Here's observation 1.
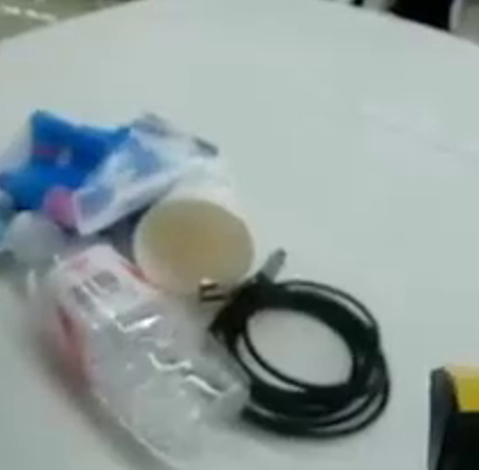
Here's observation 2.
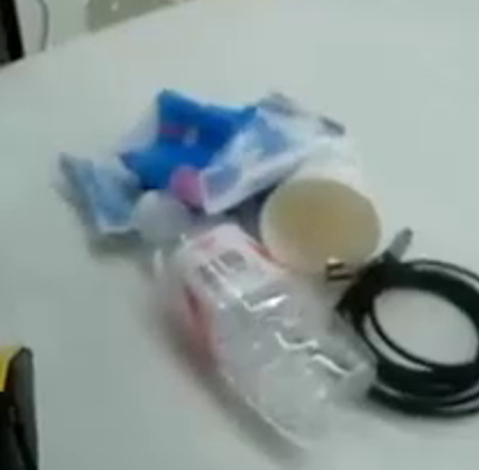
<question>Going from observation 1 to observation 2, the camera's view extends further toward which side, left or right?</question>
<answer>left</answer>
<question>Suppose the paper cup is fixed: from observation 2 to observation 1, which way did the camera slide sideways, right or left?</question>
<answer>right</answer>
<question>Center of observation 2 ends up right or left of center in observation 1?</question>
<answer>left</answer>
